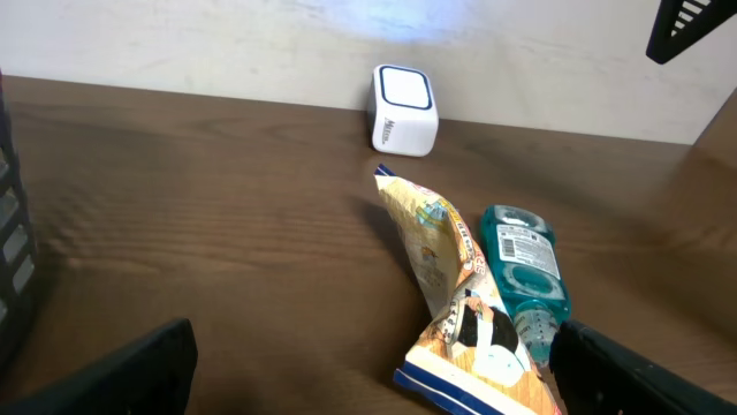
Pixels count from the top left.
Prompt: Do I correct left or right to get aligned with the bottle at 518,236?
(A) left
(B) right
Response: B

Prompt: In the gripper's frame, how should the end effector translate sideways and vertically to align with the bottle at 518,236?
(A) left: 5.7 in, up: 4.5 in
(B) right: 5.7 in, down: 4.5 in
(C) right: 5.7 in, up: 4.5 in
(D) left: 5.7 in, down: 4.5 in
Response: B

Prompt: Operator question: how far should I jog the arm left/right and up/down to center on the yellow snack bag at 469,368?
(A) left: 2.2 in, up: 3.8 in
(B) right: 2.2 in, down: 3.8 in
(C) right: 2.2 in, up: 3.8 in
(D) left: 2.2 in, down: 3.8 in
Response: B

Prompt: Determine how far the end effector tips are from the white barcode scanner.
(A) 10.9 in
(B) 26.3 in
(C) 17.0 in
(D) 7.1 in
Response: C

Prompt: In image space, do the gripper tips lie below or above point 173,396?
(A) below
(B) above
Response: B

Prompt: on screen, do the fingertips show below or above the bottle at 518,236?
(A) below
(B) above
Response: A

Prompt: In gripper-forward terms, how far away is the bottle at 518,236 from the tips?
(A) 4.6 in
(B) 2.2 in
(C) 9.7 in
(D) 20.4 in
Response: C

